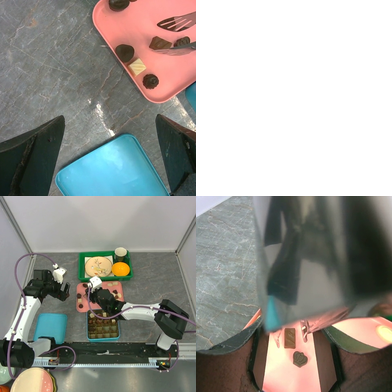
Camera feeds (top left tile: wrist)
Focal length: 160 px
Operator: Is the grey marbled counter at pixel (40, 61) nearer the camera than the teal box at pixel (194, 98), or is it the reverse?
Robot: The teal box.
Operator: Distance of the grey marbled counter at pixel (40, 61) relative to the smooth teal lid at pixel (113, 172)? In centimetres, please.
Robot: 26.3 centimetres.
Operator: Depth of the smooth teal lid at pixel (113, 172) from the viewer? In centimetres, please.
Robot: 32.4 centimetres.
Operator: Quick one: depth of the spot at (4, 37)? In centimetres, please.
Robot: 31.8 centimetres.
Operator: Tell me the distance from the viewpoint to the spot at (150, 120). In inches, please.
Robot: 12.2 inches.
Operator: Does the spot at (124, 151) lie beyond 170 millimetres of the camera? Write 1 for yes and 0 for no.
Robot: 1
